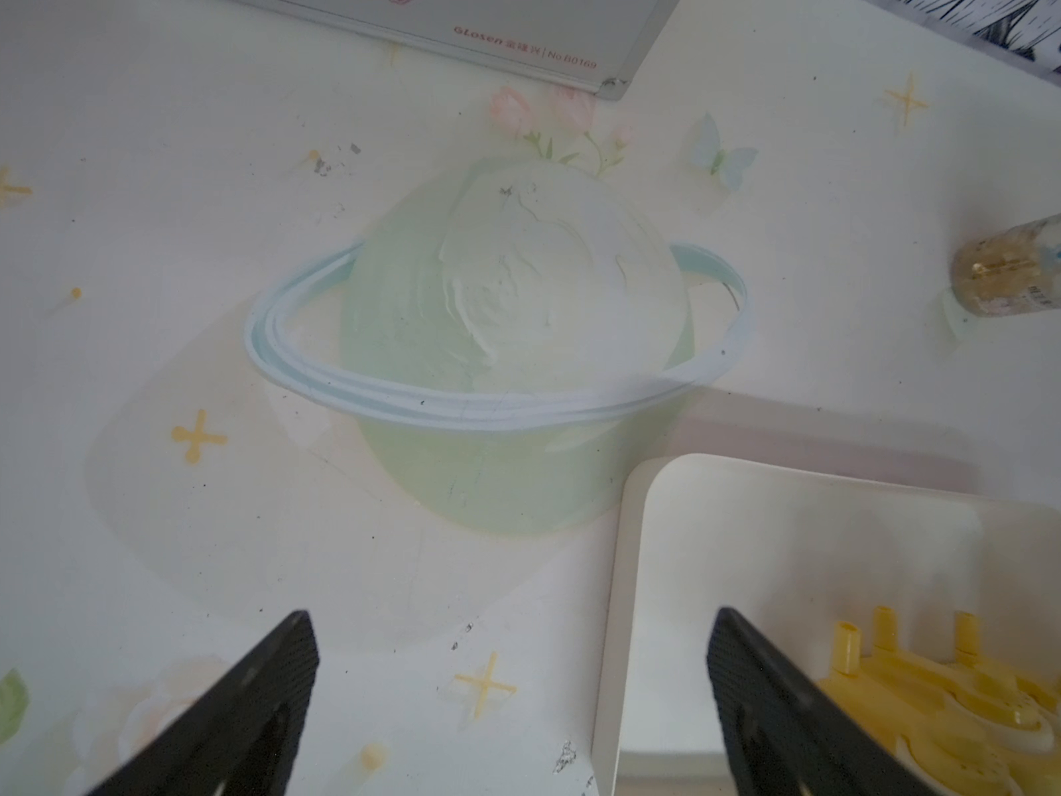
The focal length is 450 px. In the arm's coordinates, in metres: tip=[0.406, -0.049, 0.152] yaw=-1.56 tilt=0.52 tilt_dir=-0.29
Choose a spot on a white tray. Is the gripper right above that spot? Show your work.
White tray: pixel (804, 548)
Where the gripper would land: (474, 495)
Offset right in the picture: about 0.198 m
Offset up in the picture: about -0.038 m
Picture right, in the arm's axes = (cos(yaw), sin(yaw)) = (cos(-1.56), sin(-1.56)) = (0.011, -1.000)
Picture up, in the arm's axes = (-sin(yaw), cos(yaw)) = (1.000, 0.011)
Move = offset right * picture right + offset up * picture up = 0.198 * (0.011, -1.000) + (-0.038) * (1.000, 0.011) = (-0.036, -0.198) m
Target = tip + move = (0.406, -0.049) + (-0.036, -0.198) = (0.370, -0.247) m
Length of the move = sqrt((-0.036)^2 + (-0.198)^2) = 0.201 m
Lined up (within 0.02 m)? 0.201 >= 0.02, so no
